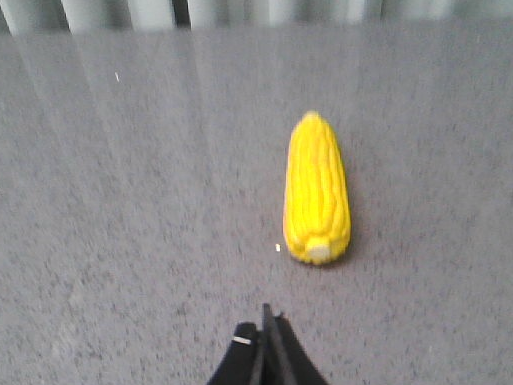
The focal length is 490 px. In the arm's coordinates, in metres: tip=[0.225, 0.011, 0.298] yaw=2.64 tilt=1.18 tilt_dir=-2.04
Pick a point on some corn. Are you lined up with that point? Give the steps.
Corn: at (315, 200)
Going straight down, the gripper lands: below the image
Offset right in the image ~ 0.029 m
Offset up in the image ~ 0.214 m
Image right, in the arm's axes = (cos(yaw), sin(yaw)) = (cos(2.64), sin(2.64)) = (-0.877, 0.481)
Image up, in the arm's axes = (-sin(yaw), cos(yaw)) = (-0.481, -0.877)
Move = offset right * image right + offset up * image up = 0.029 * (-0.877, 0.481) + 0.214 * (-0.481, -0.877) = (-0.128, -0.174) m
Target = tip + move = (0.225, 0.011) + (-0.128, -0.174) = (0.097, -0.163) m
Distance to move = sqrt((-0.128)**2 + (-0.174)**2) = 0.216 m
Lined up (within 0.02 m)? 0.216 >= 0.02, so no
